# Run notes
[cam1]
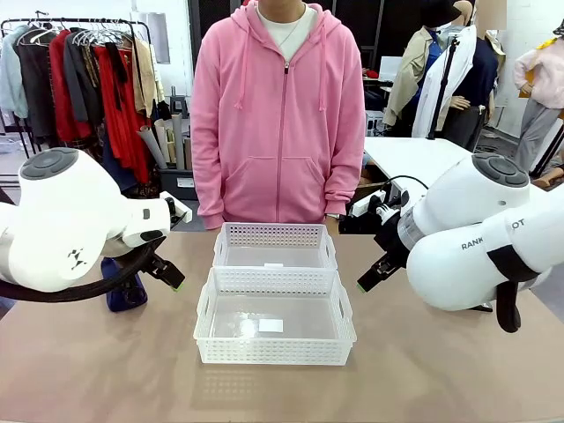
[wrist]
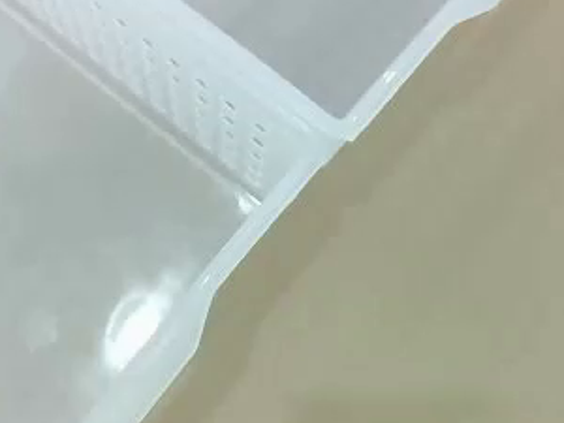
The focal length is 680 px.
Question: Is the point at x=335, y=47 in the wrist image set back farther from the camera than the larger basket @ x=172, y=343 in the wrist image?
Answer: yes

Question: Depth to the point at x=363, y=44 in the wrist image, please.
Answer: 28.5 centimetres

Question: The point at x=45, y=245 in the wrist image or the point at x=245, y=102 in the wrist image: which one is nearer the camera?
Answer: the point at x=245, y=102 in the wrist image

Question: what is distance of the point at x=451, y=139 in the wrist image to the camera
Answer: 27.9 centimetres

